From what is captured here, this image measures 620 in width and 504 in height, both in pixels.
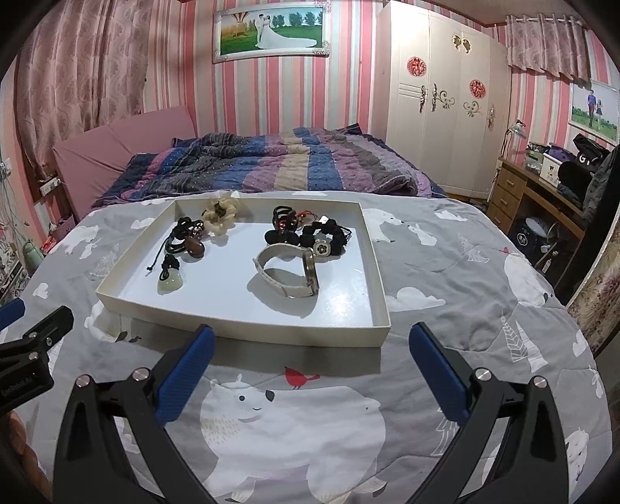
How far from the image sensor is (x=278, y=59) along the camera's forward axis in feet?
6.629

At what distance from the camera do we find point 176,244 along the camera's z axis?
1.020ft

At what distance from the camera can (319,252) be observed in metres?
0.311

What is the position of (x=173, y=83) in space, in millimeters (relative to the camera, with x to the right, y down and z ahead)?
(-1615, -2012, 1913)

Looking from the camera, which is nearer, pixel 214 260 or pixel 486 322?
pixel 486 322

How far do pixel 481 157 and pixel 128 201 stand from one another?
3319 mm

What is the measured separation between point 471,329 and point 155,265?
414 millimetres

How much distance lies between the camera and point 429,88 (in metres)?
1.704

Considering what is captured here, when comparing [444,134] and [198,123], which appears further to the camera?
[198,123]

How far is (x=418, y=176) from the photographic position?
118.3cm

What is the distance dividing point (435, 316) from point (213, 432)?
9.78 inches

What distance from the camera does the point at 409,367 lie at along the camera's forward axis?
0.625ft

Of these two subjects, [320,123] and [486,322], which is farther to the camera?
[320,123]

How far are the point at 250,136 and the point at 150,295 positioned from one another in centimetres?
283.3

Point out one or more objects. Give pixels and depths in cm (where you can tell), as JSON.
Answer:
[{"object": "grey animal-print quilt", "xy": [446, 291], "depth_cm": 26.6}, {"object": "white shallow tray", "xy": [240, 330], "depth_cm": 19.8}, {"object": "wooden desk", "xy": [543, 194]}, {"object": "white wardrobe", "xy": [442, 97], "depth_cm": 174.3}, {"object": "black knot", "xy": [170, 263], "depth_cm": 27.0}, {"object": "white-strap watch", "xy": [291, 271], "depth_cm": 29.1}]

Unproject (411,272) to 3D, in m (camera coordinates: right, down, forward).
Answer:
(0.134, 0.023, 0.294)

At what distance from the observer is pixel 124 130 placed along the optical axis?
1.296 m

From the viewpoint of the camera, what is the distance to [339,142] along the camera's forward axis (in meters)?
1.918
